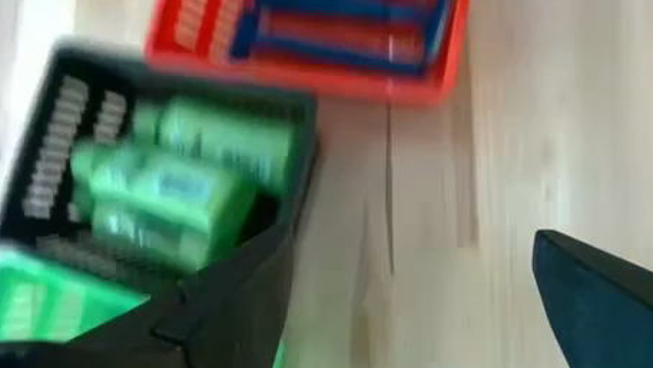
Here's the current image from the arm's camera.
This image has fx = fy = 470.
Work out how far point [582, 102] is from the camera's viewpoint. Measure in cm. 23.4 cm
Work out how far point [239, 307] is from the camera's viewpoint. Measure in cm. 7.7 cm
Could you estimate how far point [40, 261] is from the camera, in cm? 25.6 cm
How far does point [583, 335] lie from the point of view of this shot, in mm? 83 mm
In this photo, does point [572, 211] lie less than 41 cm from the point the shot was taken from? yes
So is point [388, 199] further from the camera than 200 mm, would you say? yes
